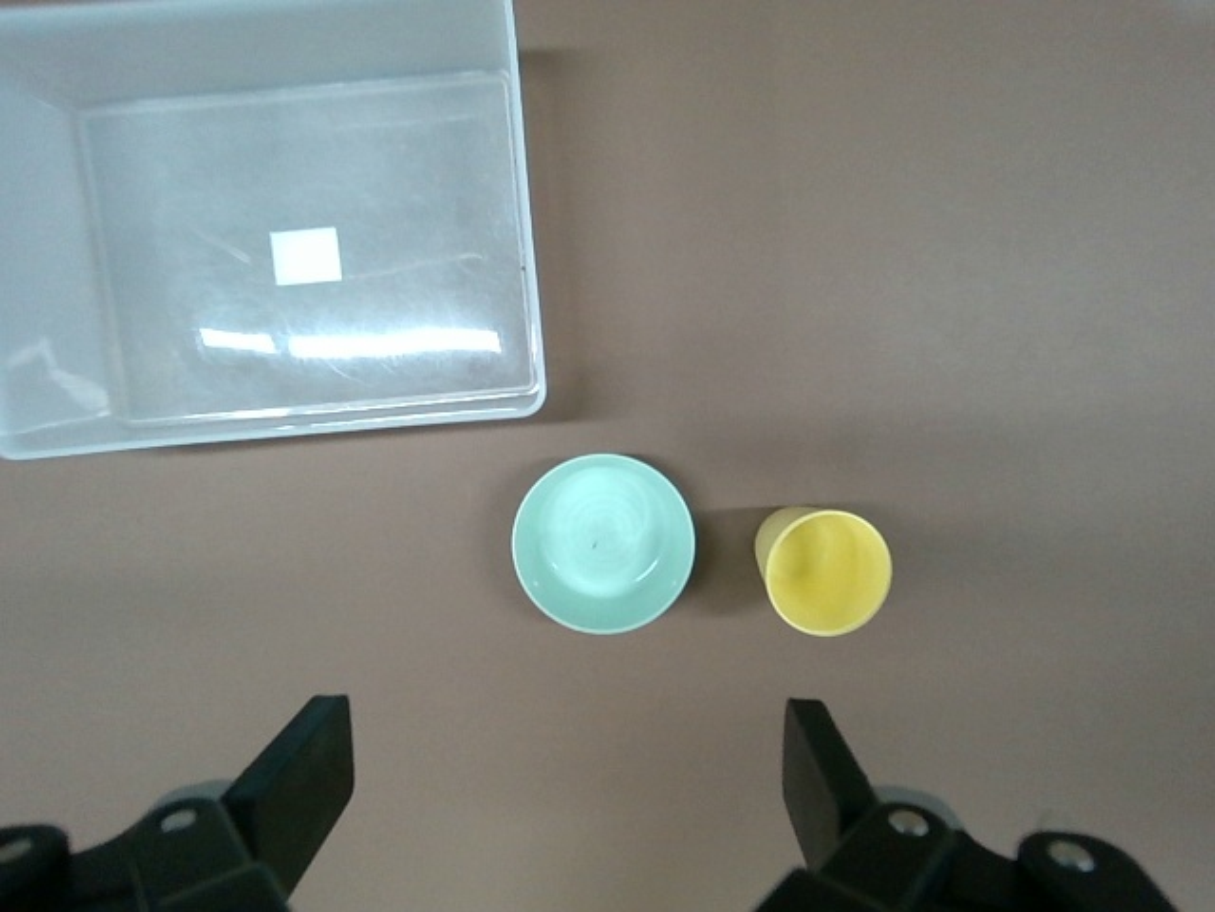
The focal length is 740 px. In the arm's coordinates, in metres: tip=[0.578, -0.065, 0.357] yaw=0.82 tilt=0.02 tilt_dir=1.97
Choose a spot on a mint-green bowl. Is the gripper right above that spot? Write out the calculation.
Mint-green bowl: at (604, 536)
Spot straight below the gripper: (595, 518)
Error right in the picture: about 0.006 m
Error up in the picture: about -0.012 m
Picture right, in the arm's axes = (cos(yaw), sin(yaw)) = (cos(0.82), sin(0.82)) = (0.682, 0.731)
Picture up, in the arm's axes = (-sin(yaw), cos(yaw)) = (-0.731, 0.682)
Move = error right * picture right + error up * picture up = 0.006 * (0.682, 0.731) + (-0.012) * (-0.731, 0.682) = (0.013, -0.004) m
Target = tip + move = (0.578, -0.065) + (0.013, -0.004) = (0.591, -0.069) m
Length of the move = sqrt(0.013^2 + (-0.004)^2) = 0.014 m
Lined up (within 0.02 m)? 0.014 < 0.02, so yes
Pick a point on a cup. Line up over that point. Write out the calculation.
Cup: at (824, 561)
Spot straight below the gripper: (595, 518)
Error right in the picture: about 0.160 m
Error up in the picture: about -0.032 m
Picture right, in the arm's axes = (cos(yaw), sin(yaw)) = (cos(0.82), sin(0.82)) = (0.682, 0.731)
Picture up, in the arm's axes = (-sin(yaw), cos(yaw)) = (-0.731, 0.682)
Move = error right * picture right + error up * picture up = 0.160 * (0.682, 0.731) + (-0.032) * (-0.731, 0.682) = (0.133, 0.095) m
Target = tip + move = (0.578, -0.065) + (0.133, 0.095) = (0.711, 0.030) m
Length of the move = sqrt(0.133^2 + 0.095^2) = 0.163 m
Lined up already (within 0.02 m)? 0.163 >= 0.02, so no
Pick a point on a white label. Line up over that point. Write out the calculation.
White label: at (306, 255)
Spot straight below the gripper: (595, 518)
Error right in the picture: about -0.193 m
Error up in the picture: about 0.186 m
Picture right, in the arm's axes = (cos(yaw), sin(yaw)) = (cos(0.82), sin(0.82)) = (0.682, 0.731)
Picture up, in the arm's axes = (-sin(yaw), cos(yaw)) = (-0.731, 0.682)
Move = error right * picture right + error up * picture up = -0.193 * (0.682, 0.731) + 0.186 * (-0.731, 0.682) = (-0.268, -0.014) m
Target = tip + move = (0.578, -0.065) + (-0.268, -0.014) = (0.310, -0.079) m
Length of the move = sqrt((-0.268)^2 + (-0.014)^2) = 0.268 m
Lined up already (within 0.02 m)? 0.268 >= 0.02, so no
